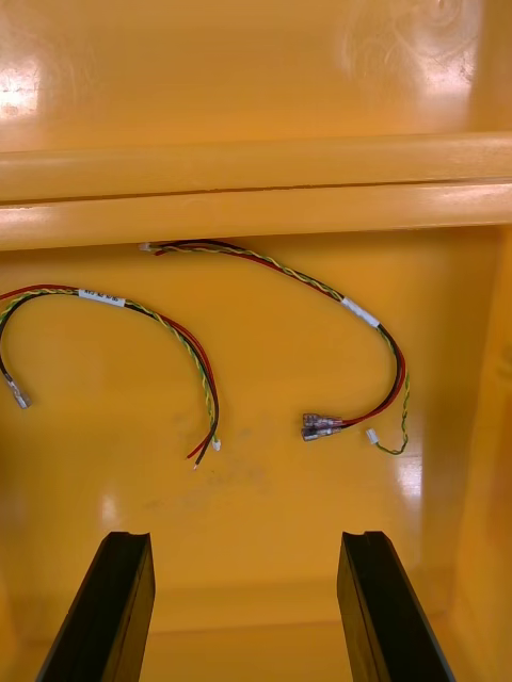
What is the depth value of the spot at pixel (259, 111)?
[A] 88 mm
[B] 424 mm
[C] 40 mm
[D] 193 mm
[D]
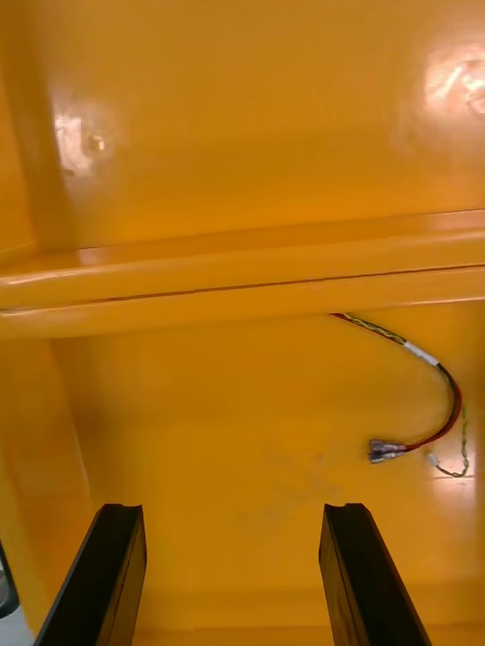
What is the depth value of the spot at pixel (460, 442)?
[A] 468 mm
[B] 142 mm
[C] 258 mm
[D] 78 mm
[C]
